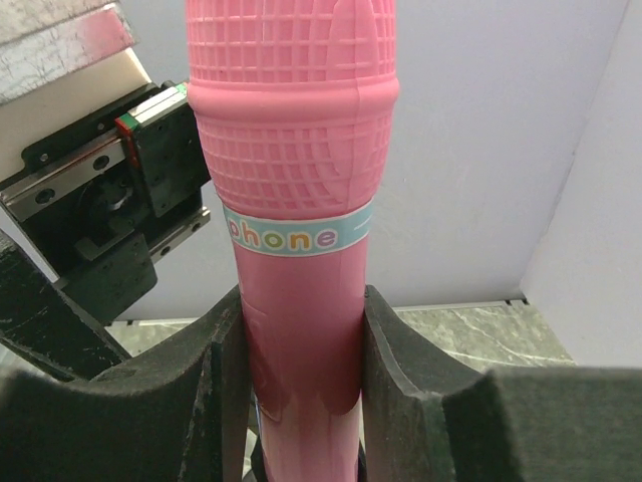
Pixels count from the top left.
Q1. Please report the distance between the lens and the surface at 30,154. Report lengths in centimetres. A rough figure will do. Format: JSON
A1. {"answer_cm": 13}

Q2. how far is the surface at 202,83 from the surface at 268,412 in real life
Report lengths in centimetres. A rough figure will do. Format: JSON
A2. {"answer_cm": 9}

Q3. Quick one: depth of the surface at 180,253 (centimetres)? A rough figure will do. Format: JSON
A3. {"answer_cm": 63}

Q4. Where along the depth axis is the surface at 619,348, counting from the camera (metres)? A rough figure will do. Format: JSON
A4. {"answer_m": 0.53}

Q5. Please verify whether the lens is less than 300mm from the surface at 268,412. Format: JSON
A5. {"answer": true}

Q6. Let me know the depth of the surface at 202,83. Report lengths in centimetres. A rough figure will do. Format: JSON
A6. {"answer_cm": 9}

